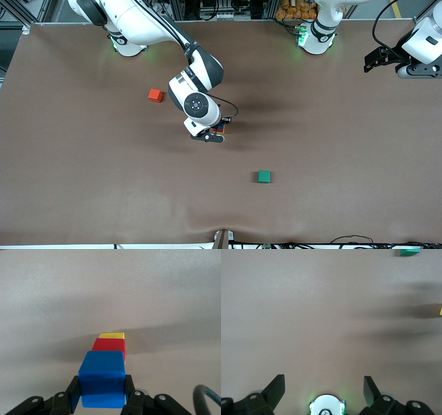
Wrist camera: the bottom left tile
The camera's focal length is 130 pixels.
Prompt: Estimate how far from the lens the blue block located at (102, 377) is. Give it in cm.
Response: 13.8 cm

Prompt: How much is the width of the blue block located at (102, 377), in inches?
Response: 1.9 in

